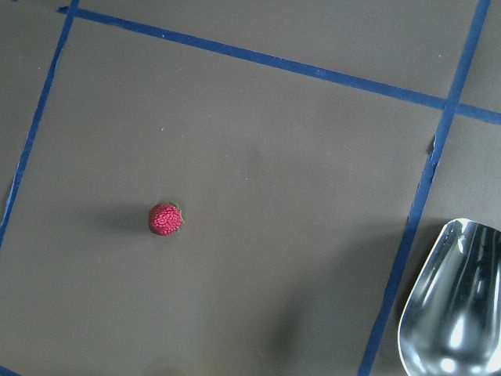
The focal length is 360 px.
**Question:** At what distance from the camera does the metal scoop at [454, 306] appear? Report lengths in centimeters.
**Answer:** The metal scoop at [454, 306] sits about 30.2 centimeters away.

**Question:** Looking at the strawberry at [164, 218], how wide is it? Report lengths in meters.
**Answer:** Maybe 0.033 meters.

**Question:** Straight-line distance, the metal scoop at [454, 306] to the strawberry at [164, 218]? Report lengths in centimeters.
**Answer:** I get 26.5 centimeters.

